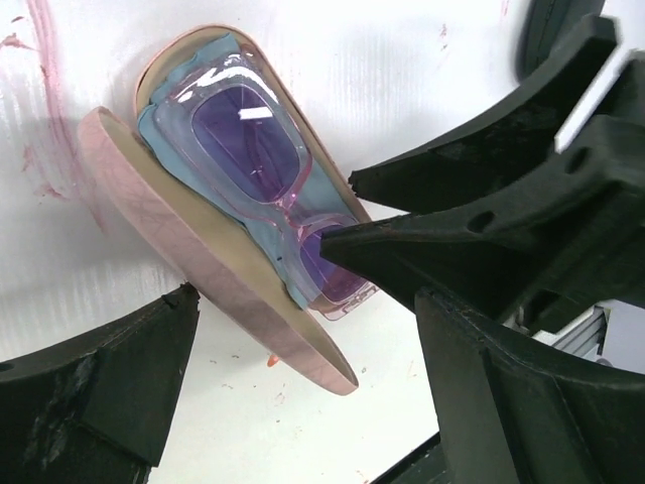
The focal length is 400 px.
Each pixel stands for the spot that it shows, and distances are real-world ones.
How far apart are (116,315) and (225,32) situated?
0.13 meters

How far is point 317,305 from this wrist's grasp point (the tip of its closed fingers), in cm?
7.2

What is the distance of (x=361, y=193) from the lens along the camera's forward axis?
20.9 cm

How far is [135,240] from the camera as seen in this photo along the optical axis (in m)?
0.17

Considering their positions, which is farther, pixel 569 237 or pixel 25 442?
pixel 569 237

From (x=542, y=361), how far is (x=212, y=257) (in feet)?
0.30

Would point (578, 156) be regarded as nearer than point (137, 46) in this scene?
Yes

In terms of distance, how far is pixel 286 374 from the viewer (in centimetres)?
24.8

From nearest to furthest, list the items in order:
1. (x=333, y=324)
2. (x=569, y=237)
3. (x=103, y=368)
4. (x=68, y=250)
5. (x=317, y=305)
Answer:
(x=103, y=368) → (x=569, y=237) → (x=68, y=250) → (x=317, y=305) → (x=333, y=324)

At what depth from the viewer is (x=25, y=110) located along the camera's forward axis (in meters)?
0.14

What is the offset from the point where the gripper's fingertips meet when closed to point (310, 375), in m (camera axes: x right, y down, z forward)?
(0.001, 0.034, 0.011)

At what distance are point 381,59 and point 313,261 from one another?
0.13 metres

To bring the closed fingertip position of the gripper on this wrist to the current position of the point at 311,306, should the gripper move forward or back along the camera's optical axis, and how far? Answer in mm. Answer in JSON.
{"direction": "forward", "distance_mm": 72}

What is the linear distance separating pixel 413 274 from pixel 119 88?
0.14 meters

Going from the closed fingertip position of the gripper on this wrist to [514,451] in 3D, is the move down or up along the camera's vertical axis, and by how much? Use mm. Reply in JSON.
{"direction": "down", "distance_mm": 21}

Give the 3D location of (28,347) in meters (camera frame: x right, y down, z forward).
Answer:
(-0.119, 0.040, 0.157)

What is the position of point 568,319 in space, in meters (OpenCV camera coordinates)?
(0.089, 0.026, 0.142)

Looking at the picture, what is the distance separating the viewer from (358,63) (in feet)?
0.76

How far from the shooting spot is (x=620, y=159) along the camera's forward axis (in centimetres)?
9.0

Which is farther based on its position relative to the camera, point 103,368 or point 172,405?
point 172,405

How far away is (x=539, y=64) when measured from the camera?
0.32 metres

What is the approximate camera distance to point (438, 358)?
0.12 metres

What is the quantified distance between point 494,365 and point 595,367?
0.02 m

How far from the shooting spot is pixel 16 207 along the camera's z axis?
0.475 feet

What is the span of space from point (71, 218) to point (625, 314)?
31.66 inches

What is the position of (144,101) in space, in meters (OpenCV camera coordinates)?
(-0.070, -0.057, 0.152)

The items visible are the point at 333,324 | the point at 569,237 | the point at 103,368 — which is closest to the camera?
the point at 103,368
